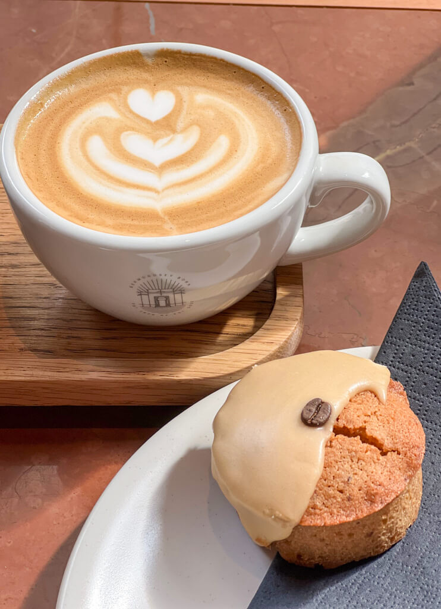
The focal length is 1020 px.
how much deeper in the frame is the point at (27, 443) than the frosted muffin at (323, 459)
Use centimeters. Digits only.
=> 5.2
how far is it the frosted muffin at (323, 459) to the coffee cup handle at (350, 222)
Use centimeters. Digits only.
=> 9.4
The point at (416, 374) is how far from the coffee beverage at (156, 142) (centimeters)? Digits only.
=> 11.2
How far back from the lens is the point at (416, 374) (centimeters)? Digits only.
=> 31.7
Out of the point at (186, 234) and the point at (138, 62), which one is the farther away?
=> point at (138, 62)
